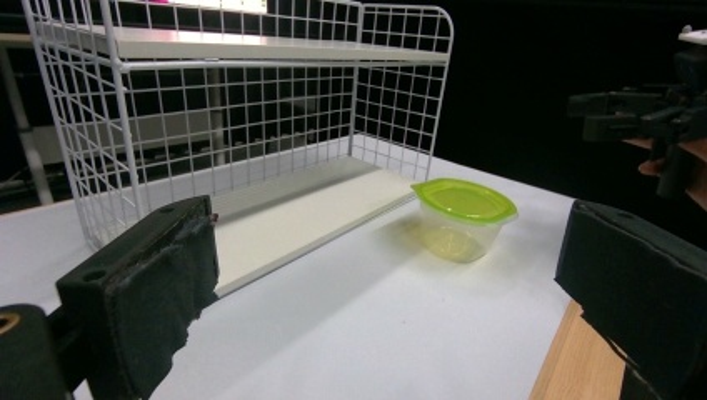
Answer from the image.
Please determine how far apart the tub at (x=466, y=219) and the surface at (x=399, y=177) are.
22.4 centimetres.
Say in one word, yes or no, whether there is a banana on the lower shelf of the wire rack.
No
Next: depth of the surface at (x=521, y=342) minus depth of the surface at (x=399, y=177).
-27.2 centimetres.
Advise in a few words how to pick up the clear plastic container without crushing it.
Grip its sides gently, keeping it level.
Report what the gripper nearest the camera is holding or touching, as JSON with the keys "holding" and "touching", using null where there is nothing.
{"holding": null, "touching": null}
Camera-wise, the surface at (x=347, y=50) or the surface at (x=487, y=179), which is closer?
The surface at (x=347, y=50).
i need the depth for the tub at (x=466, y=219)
35.2 centimetres.
